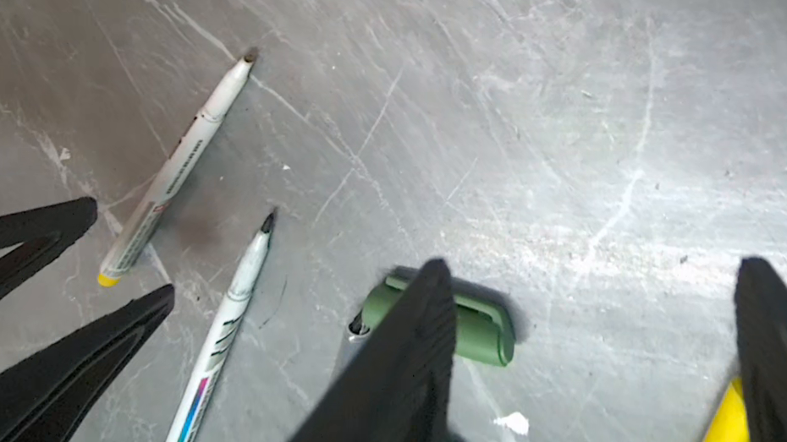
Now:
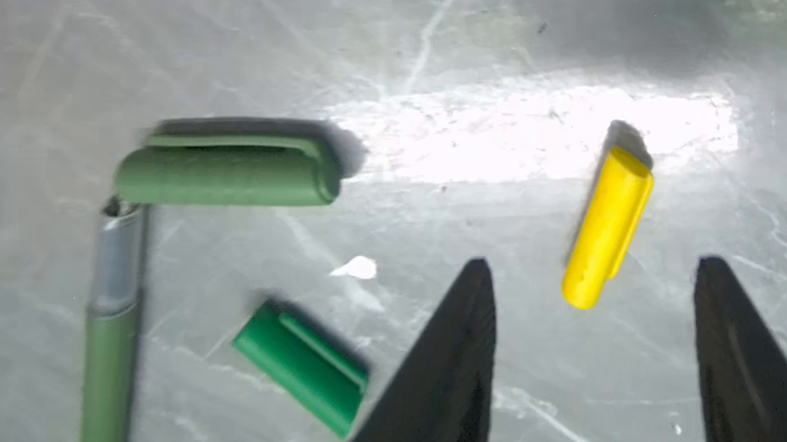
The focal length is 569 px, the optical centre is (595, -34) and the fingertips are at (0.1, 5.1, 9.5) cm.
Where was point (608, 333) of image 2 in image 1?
out of view
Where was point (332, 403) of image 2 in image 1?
out of view
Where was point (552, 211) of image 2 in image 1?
[677, 419]
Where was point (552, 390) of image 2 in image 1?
out of view
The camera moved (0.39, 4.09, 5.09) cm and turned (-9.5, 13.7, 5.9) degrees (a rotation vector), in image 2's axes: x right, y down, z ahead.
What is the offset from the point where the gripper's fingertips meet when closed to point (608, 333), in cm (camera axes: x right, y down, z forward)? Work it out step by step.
In image 1: out of view, so can't triangulate
Depth ≈ 16.6 cm
Right of the camera ≈ 0.4 cm
Down from the camera ≈ 10.0 cm
Offset = (right, down, depth) − fingertips = (0.4, 10.0, 16.6) − (0.1, 5.1, 9.5) = (0.3, 4.9, 7.1) cm
Between the fingers? no
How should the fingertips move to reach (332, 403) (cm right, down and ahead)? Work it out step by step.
In image 1: out of view, so can't triangulate
Depth ≈ 16.4 cm
Right of the camera ≈ -7.6 cm
Down from the camera ≈ 11.8 cm
Offset = (right, down, depth) − fingertips = (-7.6, 11.8, 16.4) − (0.1, 5.1, 9.5) = (-7.7, 6.7, 6.9) cm
Between the fingers? no
